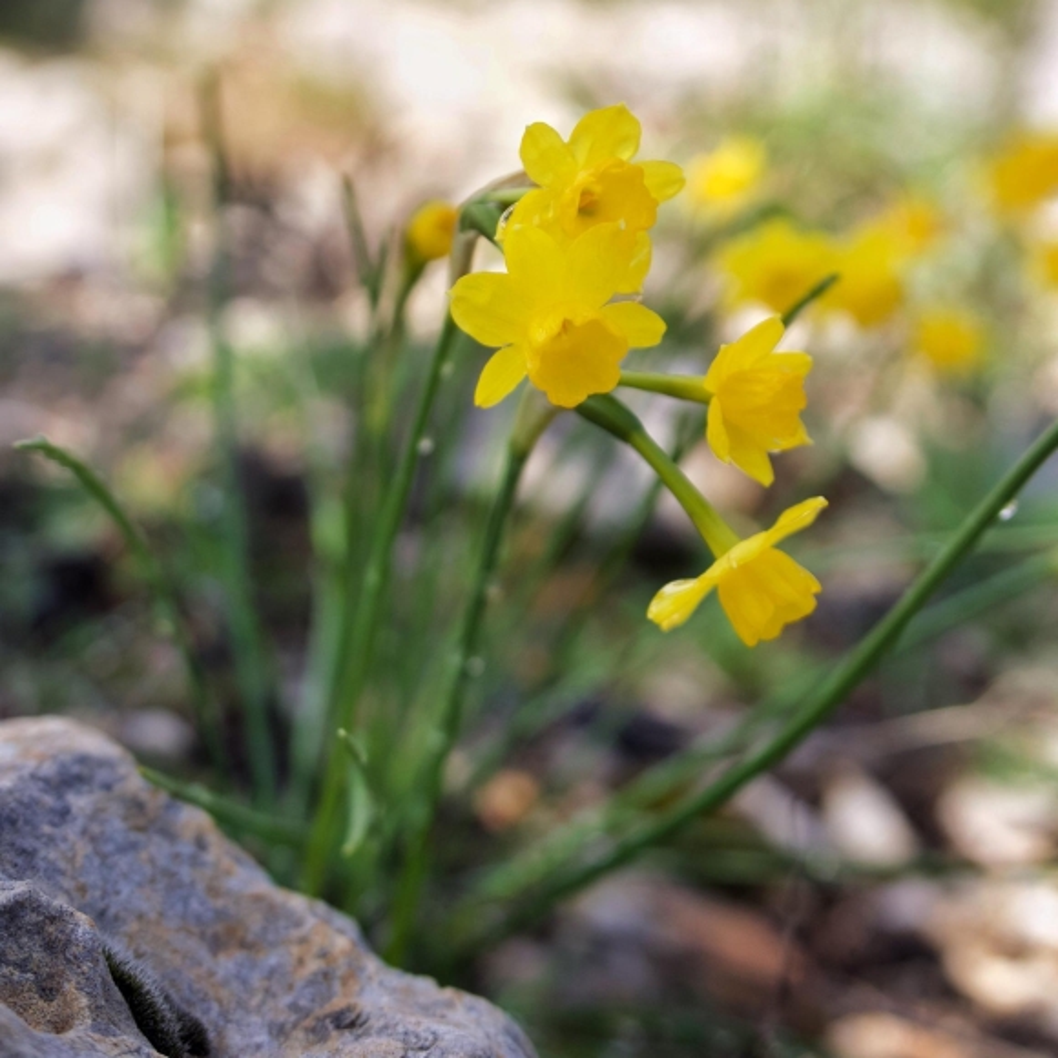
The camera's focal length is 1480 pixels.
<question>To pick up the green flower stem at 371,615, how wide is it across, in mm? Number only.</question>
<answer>2</answer>
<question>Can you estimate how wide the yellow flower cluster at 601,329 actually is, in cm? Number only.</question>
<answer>3.7</answer>
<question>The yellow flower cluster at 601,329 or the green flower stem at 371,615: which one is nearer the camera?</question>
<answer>yellow flower cluster</answer>
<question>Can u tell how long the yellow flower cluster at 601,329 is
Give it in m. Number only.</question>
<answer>0.054</answer>
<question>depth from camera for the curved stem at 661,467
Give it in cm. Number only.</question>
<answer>15.3</answer>
